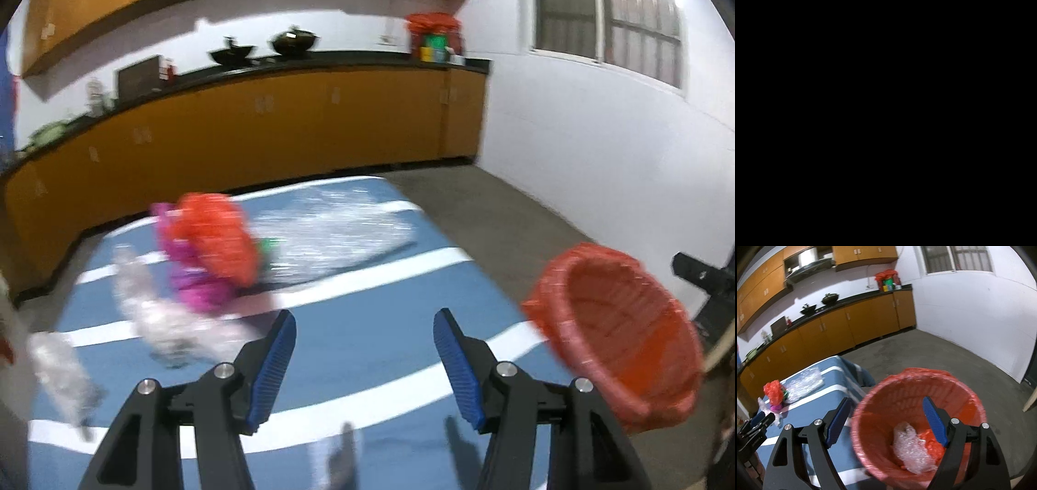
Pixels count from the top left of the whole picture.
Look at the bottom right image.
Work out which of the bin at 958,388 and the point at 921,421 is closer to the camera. the bin at 958,388
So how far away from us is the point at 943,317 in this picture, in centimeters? approximately 136.4 centimeters
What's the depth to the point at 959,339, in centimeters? approximately 127.4 centimeters
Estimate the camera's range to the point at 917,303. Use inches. approximately 68.1 inches
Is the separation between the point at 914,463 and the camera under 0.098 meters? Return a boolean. false
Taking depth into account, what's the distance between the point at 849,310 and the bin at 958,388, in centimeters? approximately 167.1 centimeters
